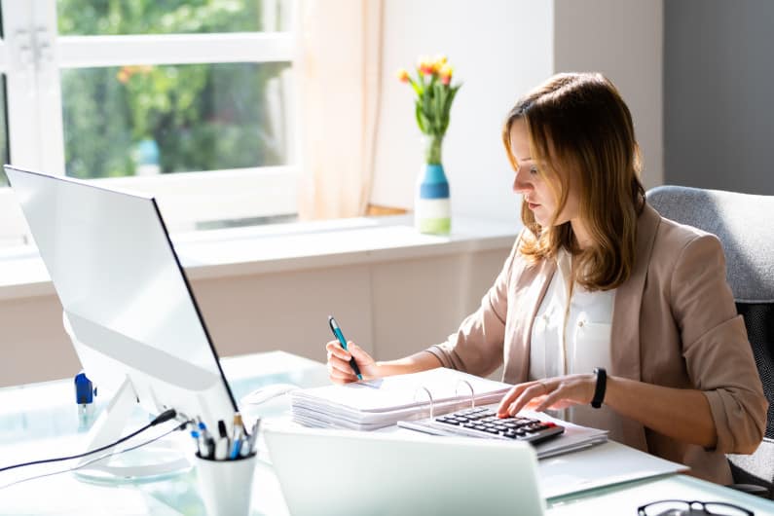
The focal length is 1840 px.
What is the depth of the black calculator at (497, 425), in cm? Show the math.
Edge pixels: (437, 417), (562, 433)
Actual size ≈ 17.6 cm
Size in pixels = √((562 - 437)² + (433 - 417)²) = 126 px
Distance = focal length · actual size / size in pixels = 1840 · 17.6 / 126 = 257.0 cm
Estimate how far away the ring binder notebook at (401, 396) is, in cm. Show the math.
Edge pixels: (292, 419), (512, 386)
Actual size ≈ 32.7 cm
Size in pixels = √((512 - 292)² + (419 - 386)²) = 222 px
Distance = focal length · actual size / size in pixels = 1840 · 32.7 / 222 = 271.0 cm
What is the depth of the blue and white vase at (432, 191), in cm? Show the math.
Edge pixels: (433, 136), (432, 235)
Actual size ≈ 22.8 cm
Size in pixels = √((433 - 432)² + (235 - 136)²) = 99 px
Distance = focal length · actual size / size in pixels = 1840 · 22.8 / 99 = 423.8 cm
